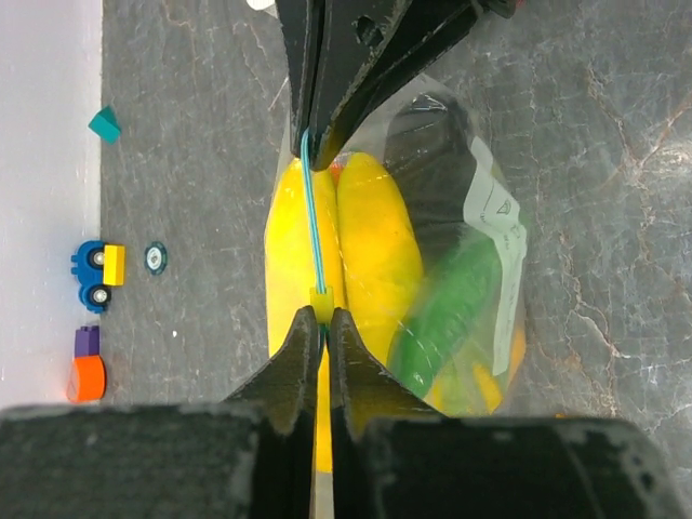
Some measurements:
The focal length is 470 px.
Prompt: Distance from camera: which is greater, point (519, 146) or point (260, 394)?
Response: point (519, 146)

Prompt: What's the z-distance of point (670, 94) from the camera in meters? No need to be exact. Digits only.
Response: 0.31

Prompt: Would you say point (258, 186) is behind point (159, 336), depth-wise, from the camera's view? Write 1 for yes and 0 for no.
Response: 0

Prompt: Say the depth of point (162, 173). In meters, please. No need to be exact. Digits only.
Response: 0.55

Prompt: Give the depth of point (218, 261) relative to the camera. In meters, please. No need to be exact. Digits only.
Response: 0.50

